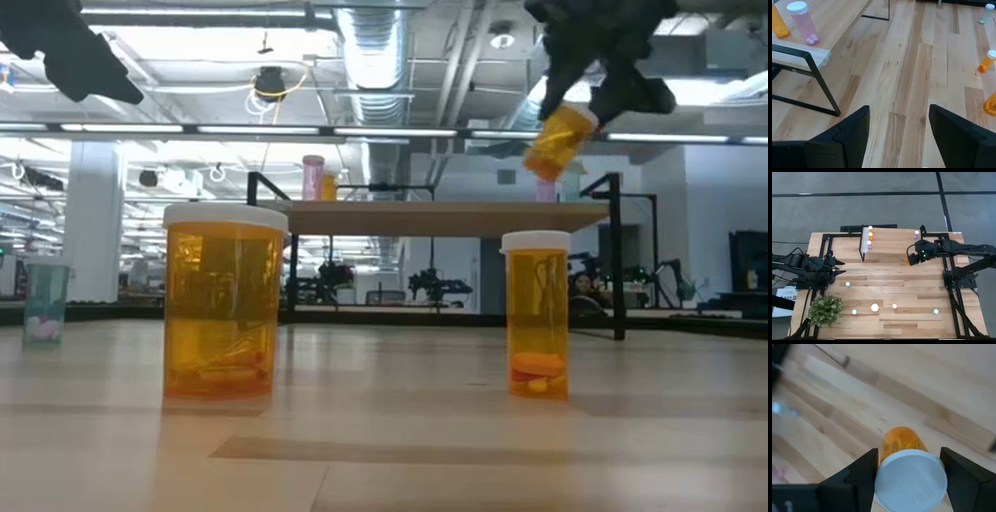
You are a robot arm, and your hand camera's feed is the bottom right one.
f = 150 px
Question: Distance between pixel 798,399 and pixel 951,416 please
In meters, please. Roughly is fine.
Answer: 0.45 m

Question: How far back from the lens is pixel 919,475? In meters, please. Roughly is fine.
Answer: 0.08 m

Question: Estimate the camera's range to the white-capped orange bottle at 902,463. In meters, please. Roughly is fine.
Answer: 0.08 m

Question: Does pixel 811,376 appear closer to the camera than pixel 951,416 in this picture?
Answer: no

